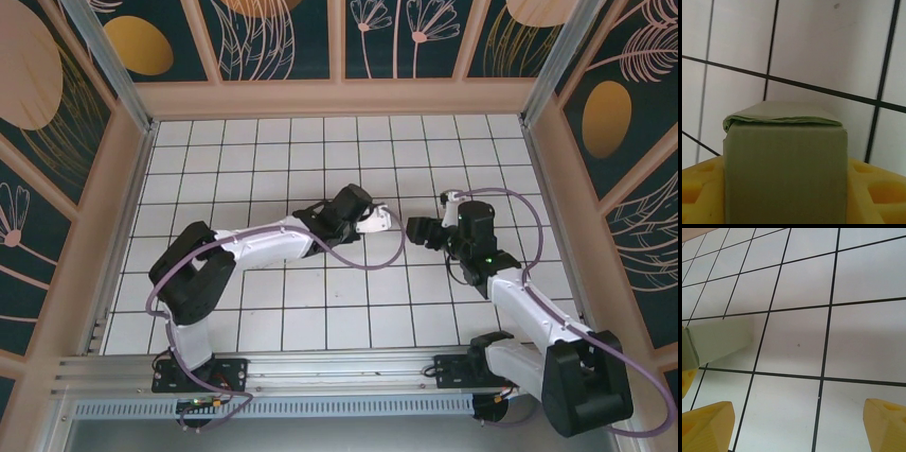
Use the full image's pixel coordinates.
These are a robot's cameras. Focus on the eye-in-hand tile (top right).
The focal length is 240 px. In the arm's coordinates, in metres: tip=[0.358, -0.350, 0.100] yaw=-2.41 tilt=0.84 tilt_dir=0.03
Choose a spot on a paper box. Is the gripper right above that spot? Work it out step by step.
Paper box: pixel (785, 145)
Spot straight below the gripper: (868, 137)
Gap right in the picture: about 0.016 m, after correcting for the viewing angle (in raw pixels, the point is left of the landing spot)
Gap up in the picture: about 0.014 m, after correcting for the viewing angle (in raw pixels, the point is below the landing spot)
Picture right, in the arm's axes = (cos(yaw), sin(yaw)) = (cos(-2.41), sin(-2.41)) = (-0.744, -0.668)
Picture up, in the arm's axes = (-sin(yaw), cos(yaw)) = (0.668, -0.744)
Move = gap right * picture right + gap up * picture up = 0.016 * (-0.744, -0.668) + 0.014 * (0.668, -0.744) = (-0.003, -0.021) m
New position = tip + move = (0.358, -0.350) + (-0.003, -0.021) = (0.355, -0.371) m
Length of the move = sqrt((-0.003)^2 + (-0.021)^2) = 0.021 m
Lined up (within 0.02 m)? 0.021 >= 0.02, so no
